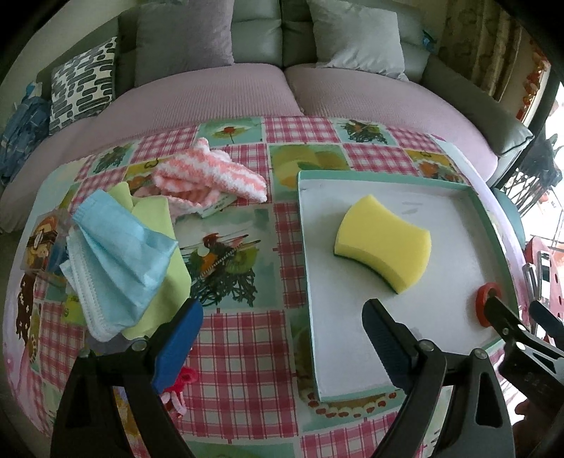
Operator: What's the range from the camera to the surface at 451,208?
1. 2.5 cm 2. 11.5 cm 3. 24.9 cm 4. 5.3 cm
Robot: 3
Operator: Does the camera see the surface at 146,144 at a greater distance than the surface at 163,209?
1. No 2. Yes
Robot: 2
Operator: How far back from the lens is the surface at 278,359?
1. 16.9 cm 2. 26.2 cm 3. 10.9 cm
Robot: 1
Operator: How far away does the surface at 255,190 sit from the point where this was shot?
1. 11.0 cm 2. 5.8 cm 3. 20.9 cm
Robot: 3
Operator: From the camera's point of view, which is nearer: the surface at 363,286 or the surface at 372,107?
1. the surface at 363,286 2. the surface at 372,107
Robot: 1
